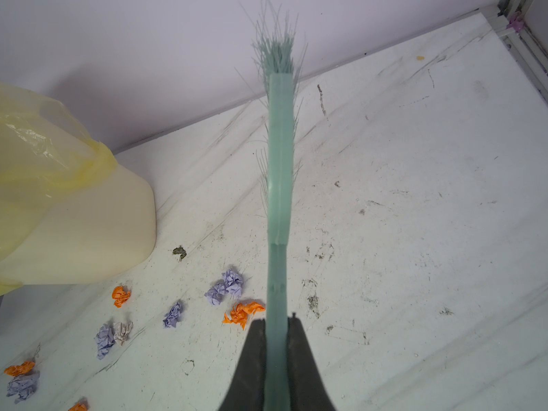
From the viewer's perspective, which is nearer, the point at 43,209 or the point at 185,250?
the point at 43,209

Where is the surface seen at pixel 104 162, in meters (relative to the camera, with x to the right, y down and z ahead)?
(-0.275, -0.067, 0.374)

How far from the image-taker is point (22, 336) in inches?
19.68

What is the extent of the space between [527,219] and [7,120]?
2.006 feet

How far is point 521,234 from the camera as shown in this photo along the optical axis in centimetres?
27.2

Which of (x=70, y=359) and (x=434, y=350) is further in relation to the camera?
(x=70, y=359)

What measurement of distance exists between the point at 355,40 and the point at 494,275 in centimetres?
40.9

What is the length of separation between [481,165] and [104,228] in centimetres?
54.6

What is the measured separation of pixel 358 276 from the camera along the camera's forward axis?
1.039 ft

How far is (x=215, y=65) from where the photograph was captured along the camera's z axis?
0.443 metres

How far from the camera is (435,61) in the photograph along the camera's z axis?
1.218ft

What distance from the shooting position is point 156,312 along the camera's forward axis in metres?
0.406

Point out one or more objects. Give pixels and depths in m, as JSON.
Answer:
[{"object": "green brush", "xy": [279, 159], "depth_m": 0.089}]

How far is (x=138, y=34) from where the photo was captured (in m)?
0.383

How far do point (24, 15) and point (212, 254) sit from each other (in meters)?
0.451

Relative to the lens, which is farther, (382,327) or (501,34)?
(501,34)

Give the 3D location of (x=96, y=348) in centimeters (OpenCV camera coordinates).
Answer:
(-32.3, 24.3, 42.6)

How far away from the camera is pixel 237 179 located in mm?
434
